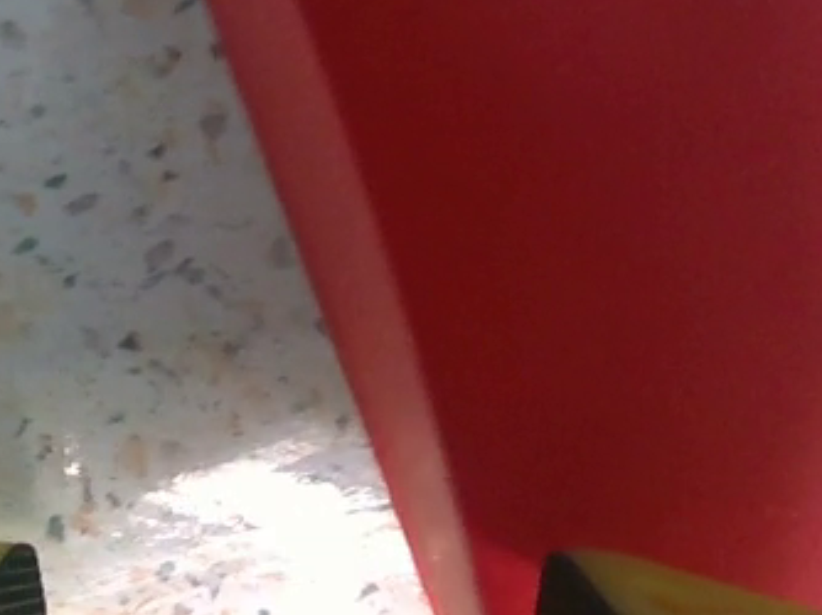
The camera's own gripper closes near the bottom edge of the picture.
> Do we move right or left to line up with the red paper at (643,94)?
Right.
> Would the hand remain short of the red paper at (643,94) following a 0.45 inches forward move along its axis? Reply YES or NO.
YES.
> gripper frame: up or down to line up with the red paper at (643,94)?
Up.
